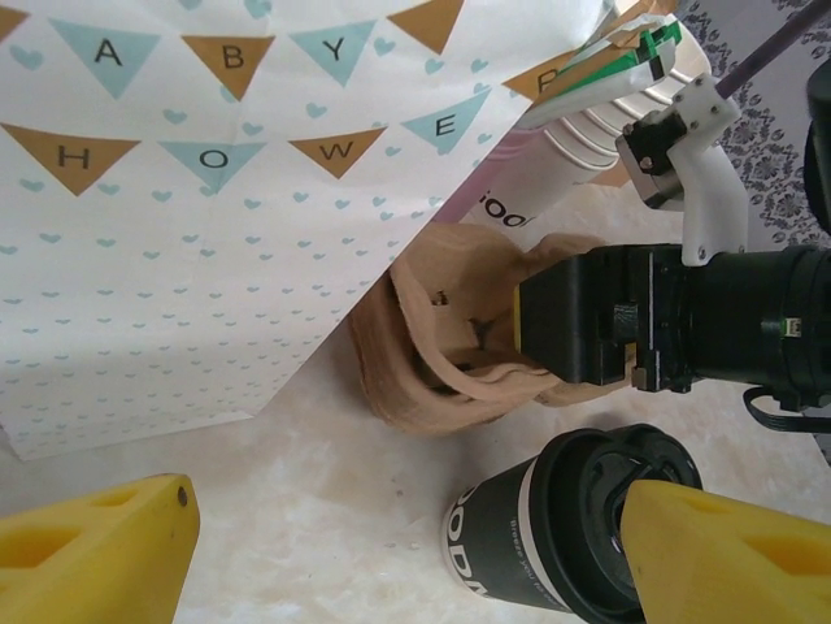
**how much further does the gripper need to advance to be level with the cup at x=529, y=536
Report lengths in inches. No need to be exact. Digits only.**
4

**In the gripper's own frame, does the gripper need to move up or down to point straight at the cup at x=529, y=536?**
down

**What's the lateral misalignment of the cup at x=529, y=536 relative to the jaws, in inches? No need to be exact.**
2 to the right

